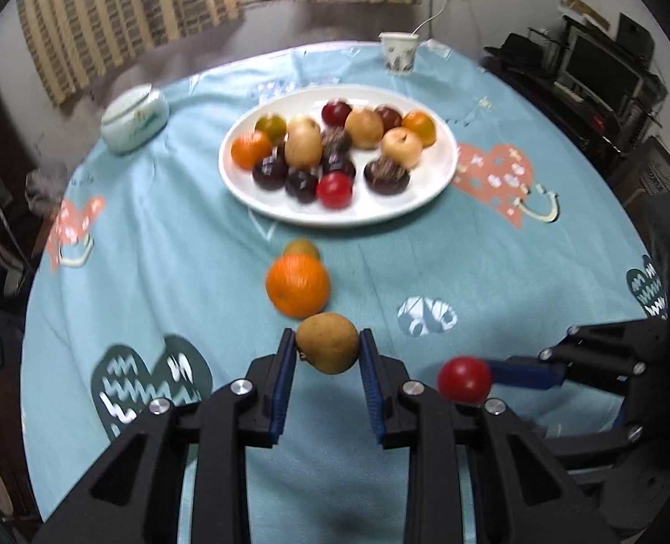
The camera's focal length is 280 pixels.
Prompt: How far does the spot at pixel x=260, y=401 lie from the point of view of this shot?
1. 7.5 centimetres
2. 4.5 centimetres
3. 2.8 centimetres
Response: 1

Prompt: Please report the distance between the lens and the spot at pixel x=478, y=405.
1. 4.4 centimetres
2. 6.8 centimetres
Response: 2

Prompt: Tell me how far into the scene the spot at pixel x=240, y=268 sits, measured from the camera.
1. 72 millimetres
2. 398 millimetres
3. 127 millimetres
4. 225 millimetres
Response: 4

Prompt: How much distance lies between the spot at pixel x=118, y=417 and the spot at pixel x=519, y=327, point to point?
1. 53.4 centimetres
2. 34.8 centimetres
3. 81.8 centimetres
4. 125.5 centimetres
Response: 2

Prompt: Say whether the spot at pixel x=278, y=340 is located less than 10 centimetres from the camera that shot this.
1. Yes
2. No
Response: 2

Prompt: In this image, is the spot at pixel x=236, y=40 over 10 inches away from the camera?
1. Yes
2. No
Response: 1

